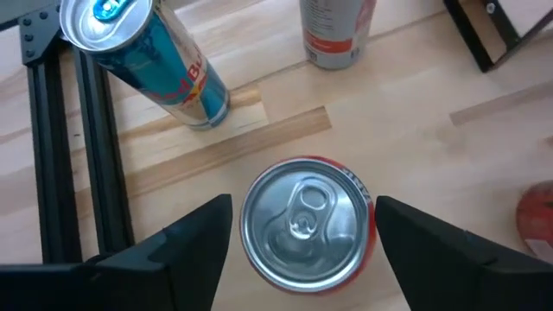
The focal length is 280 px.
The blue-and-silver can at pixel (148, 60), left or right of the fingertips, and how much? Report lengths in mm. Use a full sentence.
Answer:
The side offset from the fingertips to the blue-and-silver can at pixel (148, 60) works out to 82 mm to the left.
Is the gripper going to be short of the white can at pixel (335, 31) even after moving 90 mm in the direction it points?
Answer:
yes
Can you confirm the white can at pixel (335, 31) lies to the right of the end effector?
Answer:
yes
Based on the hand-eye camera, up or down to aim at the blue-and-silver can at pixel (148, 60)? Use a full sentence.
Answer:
In this camera frame, the fingers aim at the blue-and-silver can at pixel (148, 60) once they move up.
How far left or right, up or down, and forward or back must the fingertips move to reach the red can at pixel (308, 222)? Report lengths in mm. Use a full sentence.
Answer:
The gripper-frame move from the fingertips to the red can at pixel (308, 222) is 3 mm to the right, 13 mm down and 9 mm forward.
